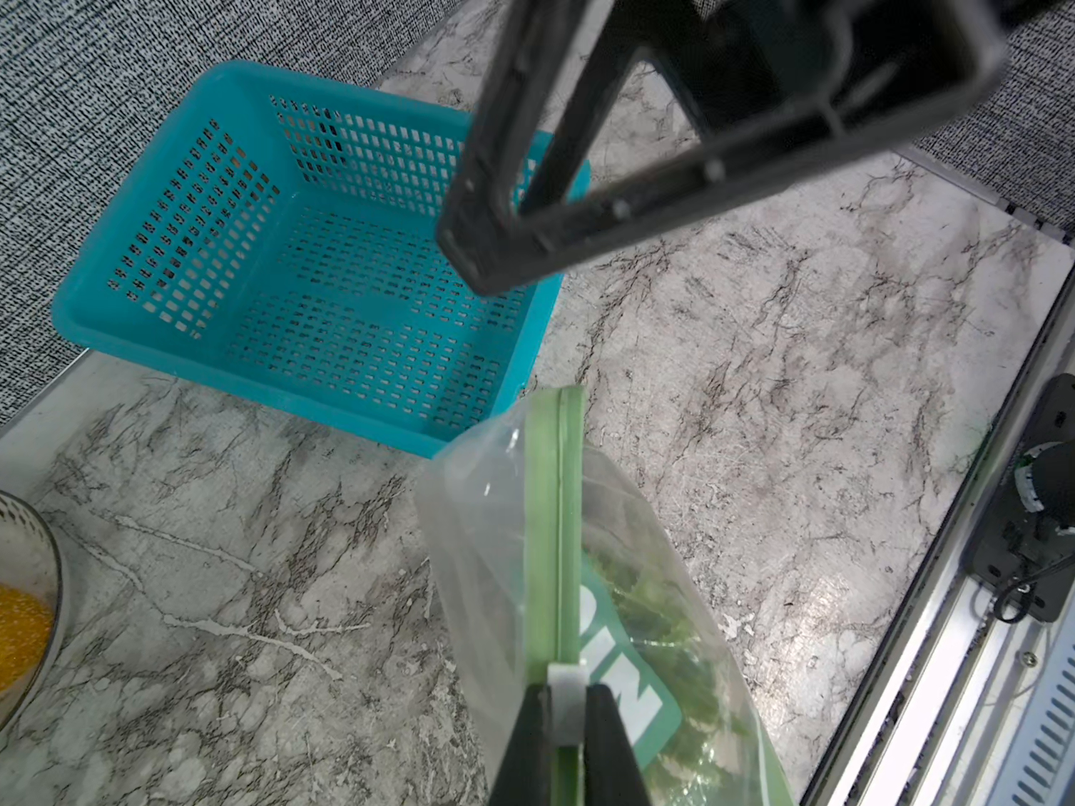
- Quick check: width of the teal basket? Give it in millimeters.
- 343 mm.
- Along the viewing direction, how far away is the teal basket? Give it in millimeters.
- 456 mm.
